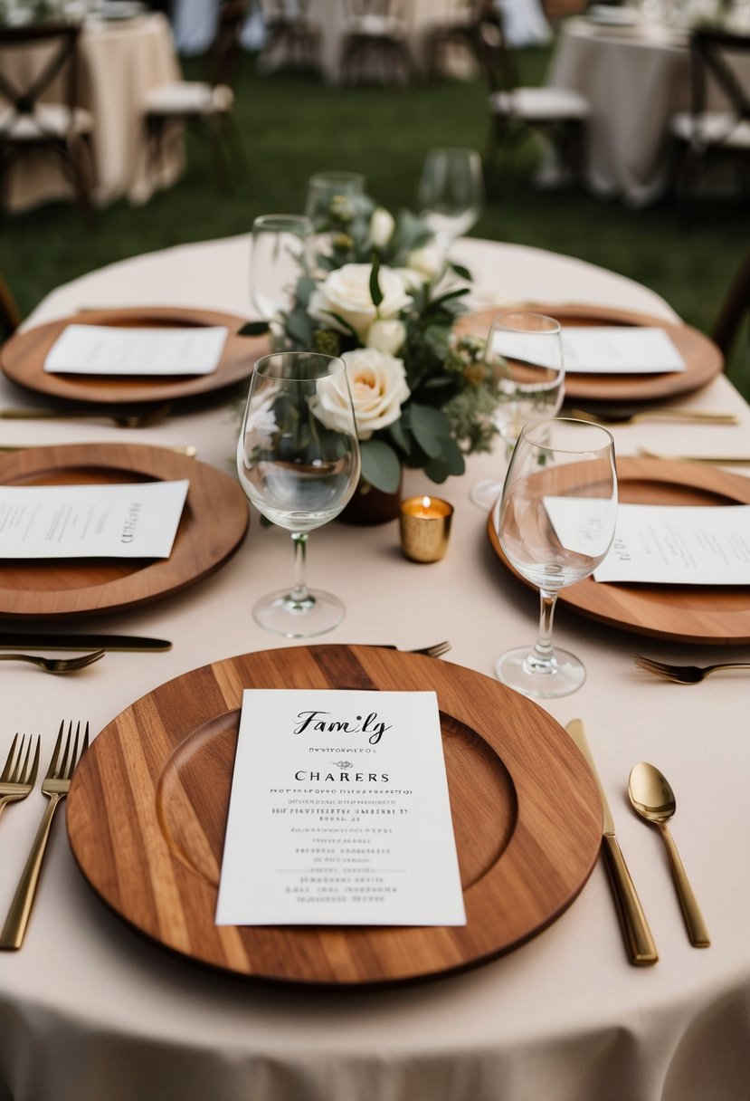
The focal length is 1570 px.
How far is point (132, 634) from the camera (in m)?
1.20
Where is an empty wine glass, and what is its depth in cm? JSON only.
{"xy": [299, 470], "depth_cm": 113.9}
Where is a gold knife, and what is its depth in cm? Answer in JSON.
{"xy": [618, 871], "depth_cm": 96.9}
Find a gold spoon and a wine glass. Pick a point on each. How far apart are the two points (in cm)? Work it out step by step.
Gold spoon: at (659, 814), depth ≈ 102.0 cm
Wine glass: at (555, 536), depth ≈ 108.8 cm
Difference across the image ≈ 19.1 cm
Depth difference = 108.8 − 102.0 = 6.8 cm
Total distance = √(difference across the image² + depth difference²) = √(19.1² + 6.8²) = 20.3 cm
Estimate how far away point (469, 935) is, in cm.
89.0
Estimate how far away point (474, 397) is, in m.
1.34
